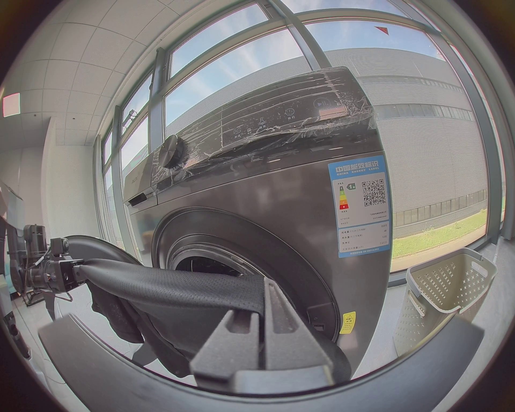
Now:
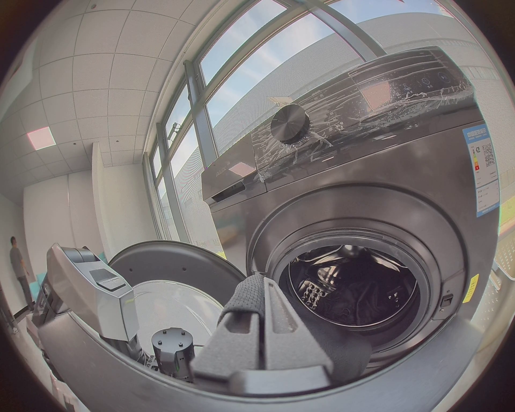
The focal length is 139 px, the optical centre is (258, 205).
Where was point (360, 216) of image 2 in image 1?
[215, 236]
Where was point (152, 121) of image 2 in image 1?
[112, 103]
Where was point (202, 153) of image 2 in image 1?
[150, 148]
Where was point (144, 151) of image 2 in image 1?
[98, 133]
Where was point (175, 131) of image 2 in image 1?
[131, 119]
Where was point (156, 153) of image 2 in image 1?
[109, 138]
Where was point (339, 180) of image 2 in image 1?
[197, 204]
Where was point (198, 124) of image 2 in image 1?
[152, 117]
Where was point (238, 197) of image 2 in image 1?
[143, 205]
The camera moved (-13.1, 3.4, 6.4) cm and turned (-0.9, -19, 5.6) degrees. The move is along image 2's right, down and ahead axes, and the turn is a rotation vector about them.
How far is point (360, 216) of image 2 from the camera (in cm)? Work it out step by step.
In image 1: (215, 236)
Lens distortion: too large to triangulate
Depth ≈ 16.6 cm
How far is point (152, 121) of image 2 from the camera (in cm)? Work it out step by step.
In image 1: (112, 103)
Lens distortion: too large to triangulate
Depth ≈ 215.9 cm
